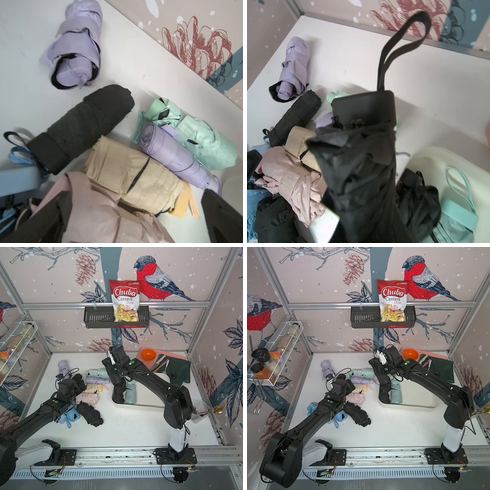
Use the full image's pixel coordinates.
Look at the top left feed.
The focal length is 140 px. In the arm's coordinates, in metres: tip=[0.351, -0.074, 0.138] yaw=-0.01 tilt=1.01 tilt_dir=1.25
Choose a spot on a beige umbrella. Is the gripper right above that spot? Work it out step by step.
Beige umbrella: at (134, 168)
Spot straight below the gripper: (105, 194)
Offset right in the picture: about 0.037 m
Offset up in the picture: about 0.030 m
Picture right, in the arm's axes = (cos(yaw), sin(yaw)) = (cos(-0.01), sin(-0.01)) = (1.000, -0.010)
Picture up, in the arm's axes = (-sin(yaw), cos(yaw)) = (0.010, 1.000)
Move = offset right * picture right + offset up * picture up = 0.037 * (1.000, -0.010) + 0.030 * (0.010, 1.000) = (0.037, 0.030) m
Target = tip + move = (0.351, -0.074) + (0.037, 0.030) = (0.388, -0.044) m
Distance to move = sqrt(0.037^2 + 0.030^2) = 0.048 m
Lined up (within 0.02 m)? 0.048 >= 0.02, so no
